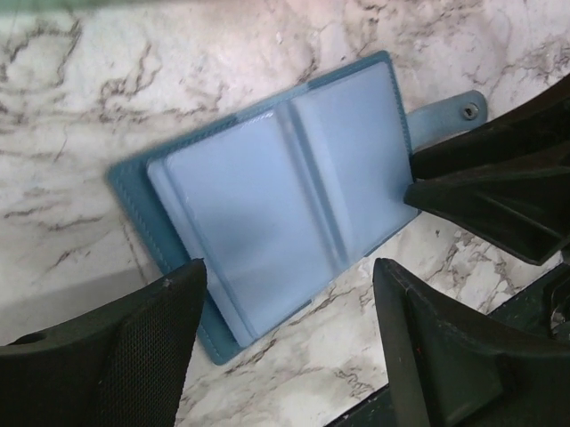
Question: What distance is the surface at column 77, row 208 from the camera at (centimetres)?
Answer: About 15 centimetres

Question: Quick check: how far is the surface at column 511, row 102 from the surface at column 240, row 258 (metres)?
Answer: About 0.25 metres

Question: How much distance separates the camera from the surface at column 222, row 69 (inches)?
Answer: About 7 inches

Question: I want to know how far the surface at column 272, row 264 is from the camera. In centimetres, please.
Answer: About 19 centimetres

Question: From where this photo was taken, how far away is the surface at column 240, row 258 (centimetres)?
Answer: About 18 centimetres

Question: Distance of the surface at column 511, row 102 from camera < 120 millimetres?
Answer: No

